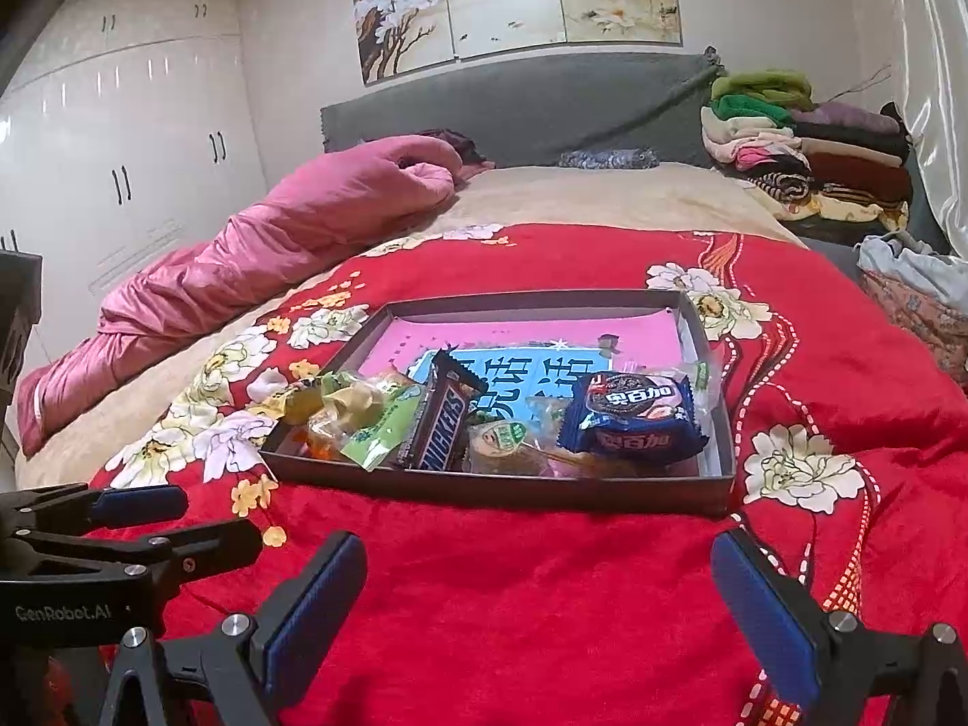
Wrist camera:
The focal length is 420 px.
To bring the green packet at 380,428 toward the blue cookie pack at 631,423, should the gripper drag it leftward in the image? No
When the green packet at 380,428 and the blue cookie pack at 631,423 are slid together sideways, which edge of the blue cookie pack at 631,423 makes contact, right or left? Left
